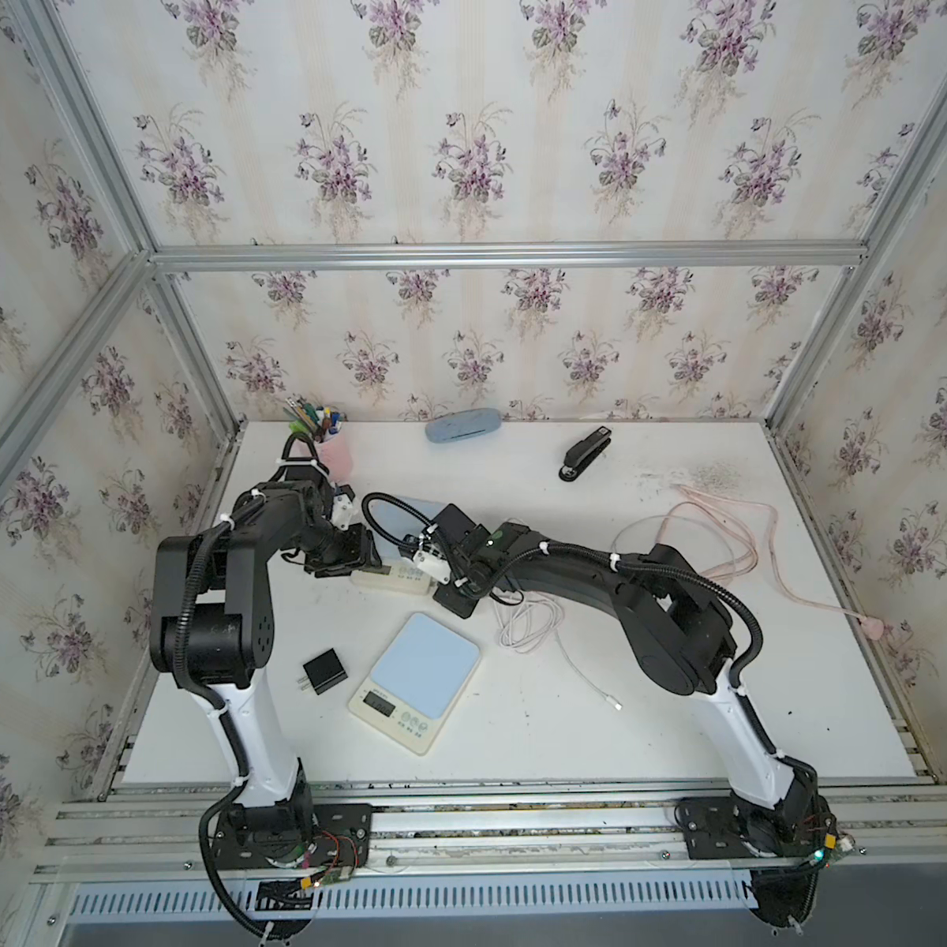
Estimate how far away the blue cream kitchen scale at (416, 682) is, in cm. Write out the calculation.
Opposite edges: (377, 659), (456, 704)
Real size ≈ 13.6 cm
Size in pixels = √((456 - 377)² + (704 - 659)²) = 91 px
Focal length ≈ 580 px
Distance from the camera = focal length × real size / size in pixels = 580 × 13.6 / 91 = 86.7 cm
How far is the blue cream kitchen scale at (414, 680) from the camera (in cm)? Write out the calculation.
Opposite edges: (383, 735), (446, 625)
Real size ≈ 17.8 cm
Size in pixels = √((446 - 383)² + (735 - 625)²) = 127 px
Distance from the camera = focal length × real size / size in pixels = 580 × 17.8 / 127 = 81.3 cm
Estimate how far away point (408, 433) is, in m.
1.24
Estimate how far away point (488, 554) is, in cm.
72.4
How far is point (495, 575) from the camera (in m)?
0.69
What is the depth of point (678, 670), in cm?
54.5
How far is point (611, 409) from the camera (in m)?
1.25
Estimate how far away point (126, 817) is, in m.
0.77
